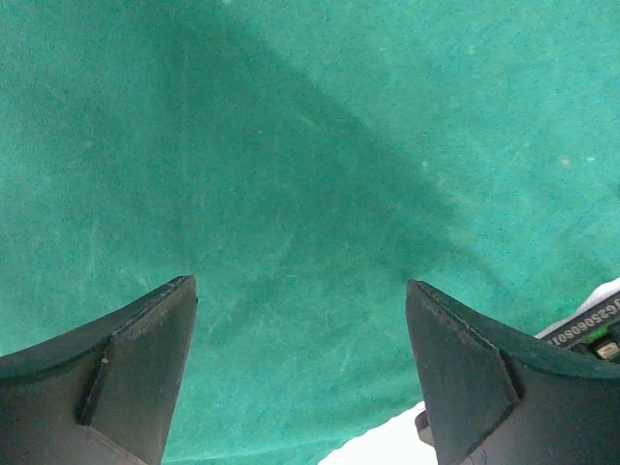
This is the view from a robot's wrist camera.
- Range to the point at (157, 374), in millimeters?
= 109
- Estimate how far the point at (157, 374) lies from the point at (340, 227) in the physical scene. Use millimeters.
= 74
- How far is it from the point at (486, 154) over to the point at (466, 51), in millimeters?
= 33
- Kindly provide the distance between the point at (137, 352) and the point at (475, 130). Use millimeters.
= 111
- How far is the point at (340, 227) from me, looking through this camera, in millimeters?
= 145
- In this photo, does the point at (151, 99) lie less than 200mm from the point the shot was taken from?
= Yes
